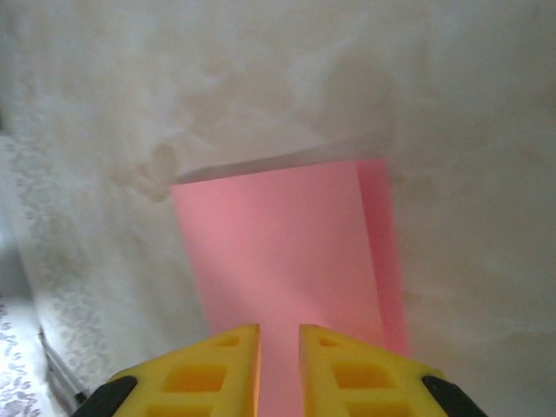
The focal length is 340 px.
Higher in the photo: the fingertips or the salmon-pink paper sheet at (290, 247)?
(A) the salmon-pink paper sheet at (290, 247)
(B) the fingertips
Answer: (A)
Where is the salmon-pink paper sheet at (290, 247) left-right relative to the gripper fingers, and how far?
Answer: right by 0.003 m
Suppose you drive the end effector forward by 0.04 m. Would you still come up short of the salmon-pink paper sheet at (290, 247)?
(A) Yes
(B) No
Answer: (B)
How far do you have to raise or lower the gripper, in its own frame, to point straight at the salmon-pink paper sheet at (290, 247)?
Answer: up by 0.014 m
